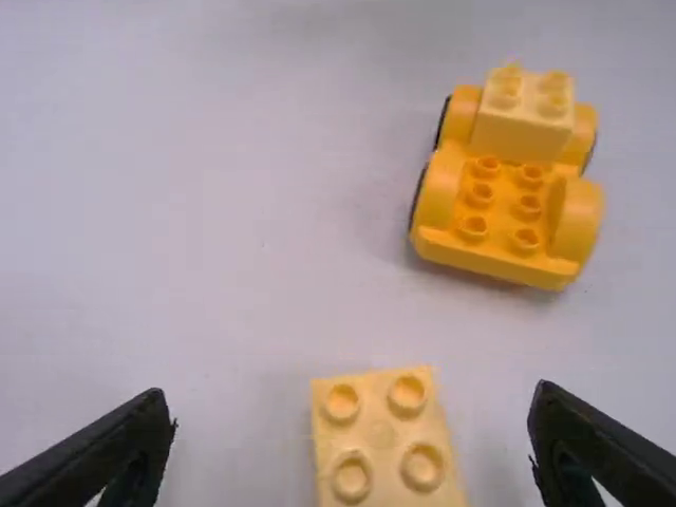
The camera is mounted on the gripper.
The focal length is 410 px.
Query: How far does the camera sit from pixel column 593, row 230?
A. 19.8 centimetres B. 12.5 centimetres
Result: B. 12.5 centimetres
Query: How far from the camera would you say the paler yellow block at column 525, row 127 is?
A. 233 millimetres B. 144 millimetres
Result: B. 144 millimetres
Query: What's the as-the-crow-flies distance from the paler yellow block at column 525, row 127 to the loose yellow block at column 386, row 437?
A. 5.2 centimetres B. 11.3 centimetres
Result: B. 11.3 centimetres
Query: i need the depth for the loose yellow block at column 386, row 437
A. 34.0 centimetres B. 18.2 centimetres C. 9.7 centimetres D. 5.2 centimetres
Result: C. 9.7 centimetres
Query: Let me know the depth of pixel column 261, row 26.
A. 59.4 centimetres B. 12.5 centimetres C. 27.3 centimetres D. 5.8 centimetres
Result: C. 27.3 centimetres
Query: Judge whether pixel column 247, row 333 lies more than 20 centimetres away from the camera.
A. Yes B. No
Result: B. No
